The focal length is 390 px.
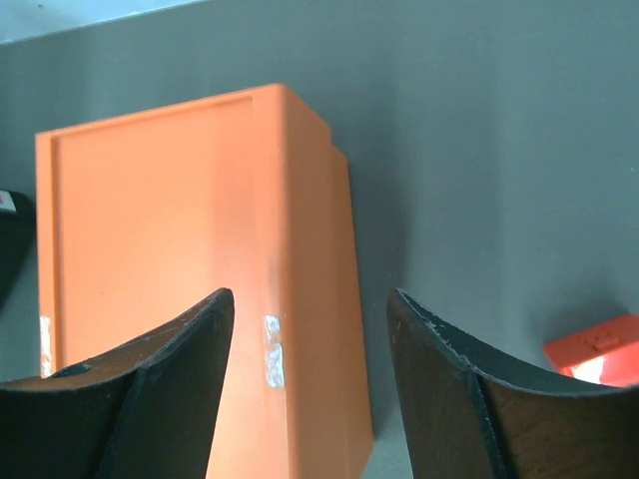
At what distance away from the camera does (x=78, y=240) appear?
22.3 centimetres

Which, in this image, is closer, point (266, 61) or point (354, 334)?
point (354, 334)

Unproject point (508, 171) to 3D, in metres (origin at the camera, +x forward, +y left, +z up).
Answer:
(0.279, -0.136, 0.051)

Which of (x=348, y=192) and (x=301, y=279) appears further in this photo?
(x=348, y=192)

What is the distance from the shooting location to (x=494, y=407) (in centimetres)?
6.1

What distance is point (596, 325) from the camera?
25.6cm

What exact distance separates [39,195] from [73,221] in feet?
0.09

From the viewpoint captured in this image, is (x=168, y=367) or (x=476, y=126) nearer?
(x=168, y=367)

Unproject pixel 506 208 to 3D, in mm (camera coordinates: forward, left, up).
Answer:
(279, -134, 25)

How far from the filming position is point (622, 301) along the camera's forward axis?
25.3 cm

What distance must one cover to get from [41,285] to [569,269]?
337 millimetres

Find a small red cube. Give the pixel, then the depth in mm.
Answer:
[594, 349], 223 mm

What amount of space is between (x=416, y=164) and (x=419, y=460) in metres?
0.24

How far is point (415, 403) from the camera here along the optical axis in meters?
0.11

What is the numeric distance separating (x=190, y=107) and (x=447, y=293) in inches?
8.46

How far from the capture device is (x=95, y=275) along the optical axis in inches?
8.62

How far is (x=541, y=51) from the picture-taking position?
0.902 feet

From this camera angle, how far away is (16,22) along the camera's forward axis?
0.44 metres

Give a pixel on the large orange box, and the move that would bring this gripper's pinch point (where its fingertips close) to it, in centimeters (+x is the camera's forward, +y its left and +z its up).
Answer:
(190, 259), offset (4.8, 6.1, 1.2)
